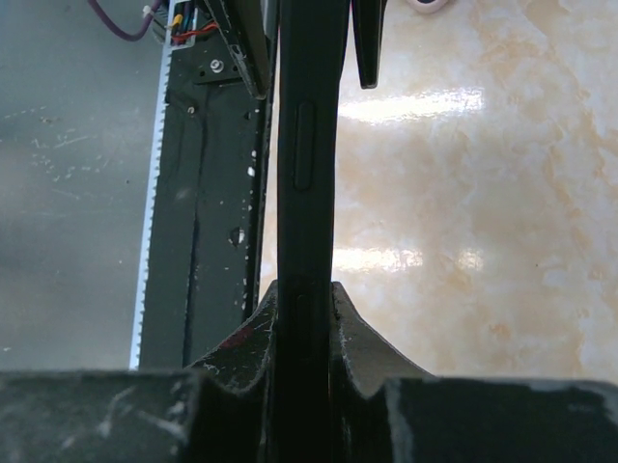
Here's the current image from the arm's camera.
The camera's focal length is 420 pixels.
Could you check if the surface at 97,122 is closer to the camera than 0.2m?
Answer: no
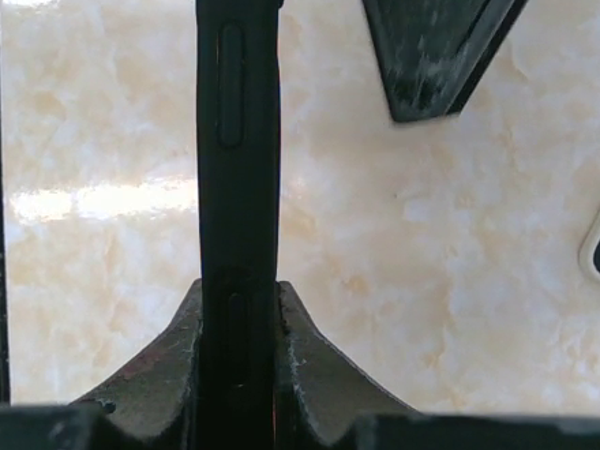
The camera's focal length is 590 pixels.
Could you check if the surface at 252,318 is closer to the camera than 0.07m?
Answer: no
